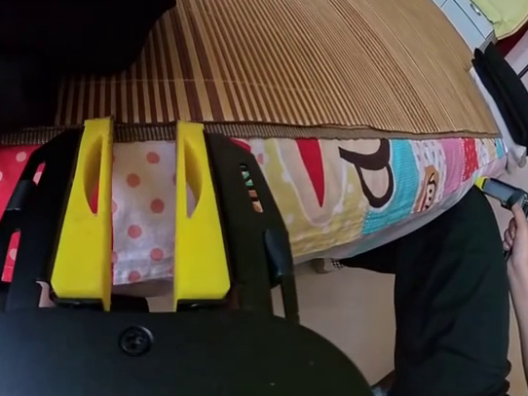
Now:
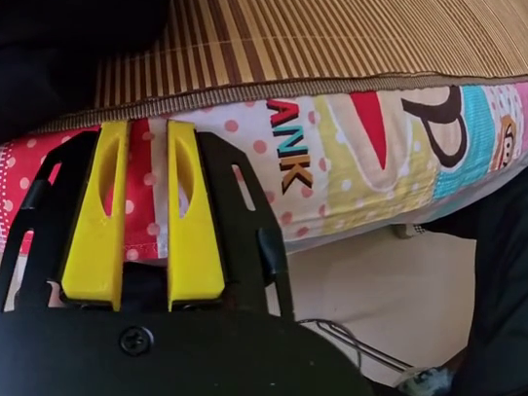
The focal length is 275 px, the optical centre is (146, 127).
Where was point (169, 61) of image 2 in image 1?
[134, 91]
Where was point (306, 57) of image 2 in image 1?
[260, 103]
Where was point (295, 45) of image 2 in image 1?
[251, 91]
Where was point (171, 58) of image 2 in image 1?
[137, 88]
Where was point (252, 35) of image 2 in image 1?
[214, 77]
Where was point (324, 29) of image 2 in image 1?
[276, 80]
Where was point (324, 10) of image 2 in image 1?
[277, 62]
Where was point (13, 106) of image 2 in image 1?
out of view
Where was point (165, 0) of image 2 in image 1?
[145, 31]
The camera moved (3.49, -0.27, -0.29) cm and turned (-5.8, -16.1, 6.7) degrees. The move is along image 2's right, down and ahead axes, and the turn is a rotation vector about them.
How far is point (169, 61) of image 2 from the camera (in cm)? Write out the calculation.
In image 1: (134, 91)
Lens distortion: small
Without the rotation = (134, 91) rotated by (5.8, 16.1, -6.7) degrees = (207, 58)
Shift in x = 207 - 169 = 38 px
Pixels from centre = 207 - 146 = 61 px
Depth = (focal length * move right - pixels from centre * move ahead) / shift = (275 * 3.49 - 61 * (-0.29)) / 38 = (959.75 - (-17.69)) / 38 = 977.44 / 38 = 25.7 cm
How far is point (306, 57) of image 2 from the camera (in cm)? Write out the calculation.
In image 1: (260, 103)
Lens distortion: too large to triangulate
Depth by eye: about 23.4 cm
